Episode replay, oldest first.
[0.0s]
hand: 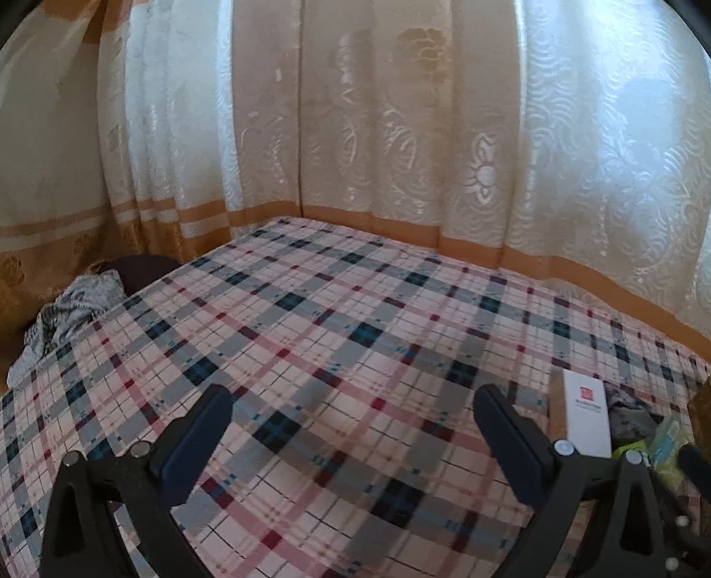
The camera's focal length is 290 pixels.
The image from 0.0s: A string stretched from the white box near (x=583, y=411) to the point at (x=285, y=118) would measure 48 centimeters.
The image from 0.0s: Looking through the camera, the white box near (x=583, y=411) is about 13 centimeters away.
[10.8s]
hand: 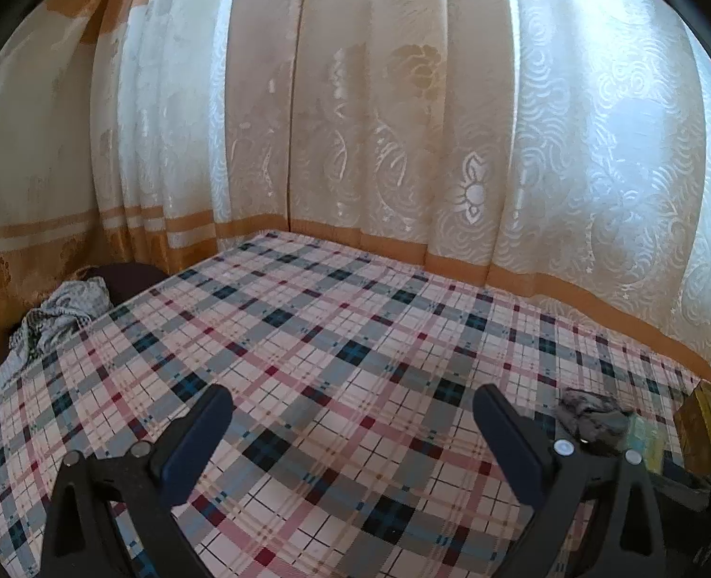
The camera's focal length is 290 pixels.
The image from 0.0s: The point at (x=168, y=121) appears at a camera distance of 41 centimeters.
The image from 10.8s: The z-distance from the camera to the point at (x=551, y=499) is 4 centimeters.
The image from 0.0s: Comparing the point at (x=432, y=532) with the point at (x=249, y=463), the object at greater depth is the point at (x=249, y=463).
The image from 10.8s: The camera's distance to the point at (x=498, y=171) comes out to 27 centimeters.
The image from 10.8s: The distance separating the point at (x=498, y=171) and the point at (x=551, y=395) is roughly 23 centimeters.
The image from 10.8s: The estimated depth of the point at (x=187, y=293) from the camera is 29 centimeters.
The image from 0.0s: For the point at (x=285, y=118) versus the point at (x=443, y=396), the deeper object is the point at (x=285, y=118).
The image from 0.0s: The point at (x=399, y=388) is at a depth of 19 centimeters.
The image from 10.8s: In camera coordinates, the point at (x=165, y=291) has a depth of 29 centimeters.
